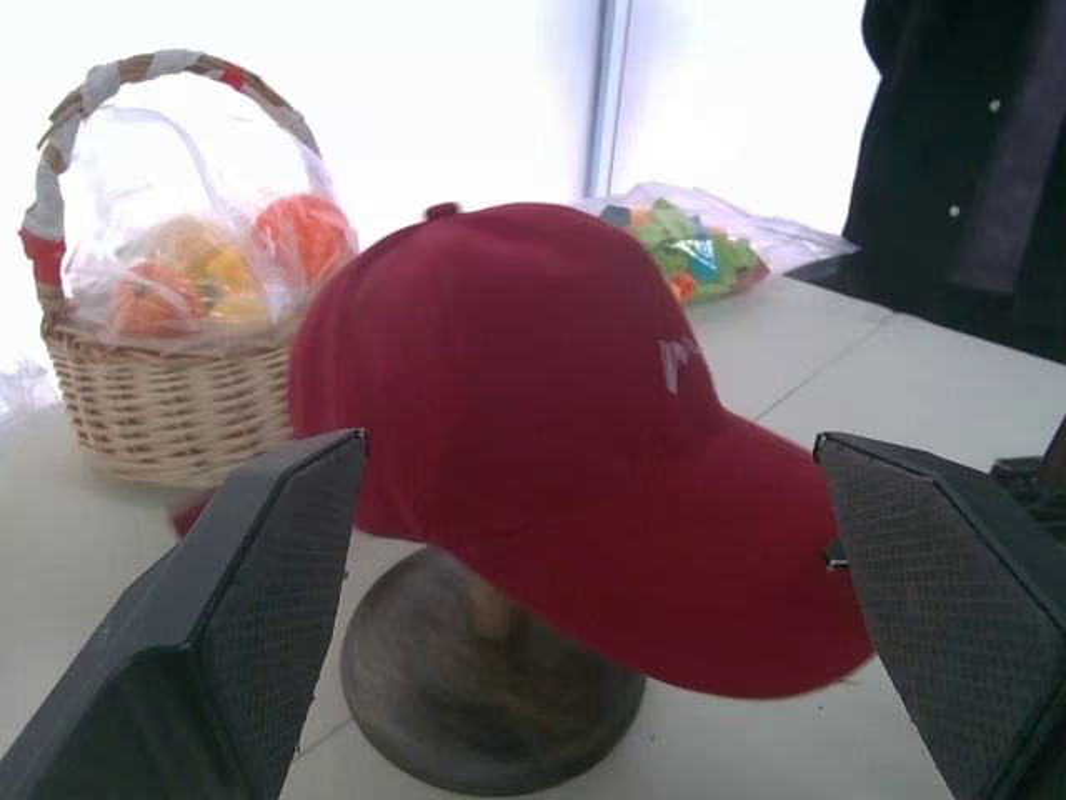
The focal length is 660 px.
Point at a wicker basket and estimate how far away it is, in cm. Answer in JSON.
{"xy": [159, 392], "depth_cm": 37.6}
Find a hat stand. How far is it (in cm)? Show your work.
Position in the image: (485, 682)
Opposite edges: (352, 616), (592, 767)
Size in pixels = sqrt((592 - 352)^2 + (767 - 616)^2) = 284 px
Physical size: about 13.1 cm
Distance from the camera = focal length * physical size / size in pixels = 660 * 13.1 / 284 = 30.4 cm
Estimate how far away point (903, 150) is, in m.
0.773
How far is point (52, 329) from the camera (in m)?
0.395
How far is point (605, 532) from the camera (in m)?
0.194
